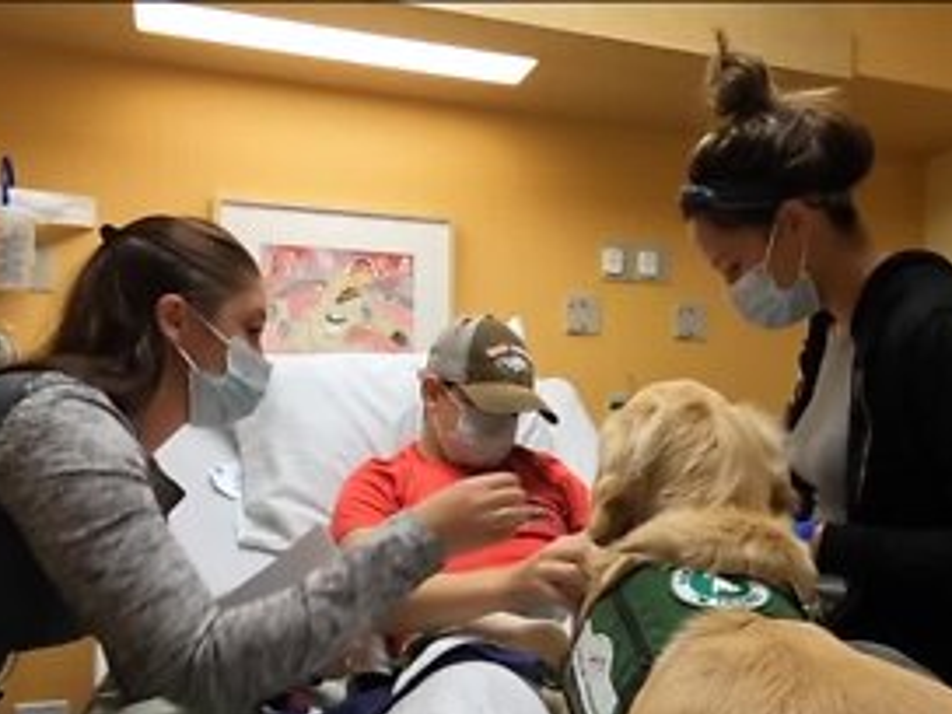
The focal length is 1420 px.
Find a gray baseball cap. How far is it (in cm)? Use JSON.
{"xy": [488, 365], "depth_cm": 205.1}
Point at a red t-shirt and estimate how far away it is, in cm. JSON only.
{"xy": [439, 474], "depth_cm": 213.4}
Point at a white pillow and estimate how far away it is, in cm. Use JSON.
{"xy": [358, 432], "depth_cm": 245.9}
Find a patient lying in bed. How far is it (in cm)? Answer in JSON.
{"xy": [470, 446], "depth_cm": 211.1}
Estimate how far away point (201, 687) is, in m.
1.433
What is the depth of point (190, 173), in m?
2.873
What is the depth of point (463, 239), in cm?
310.0
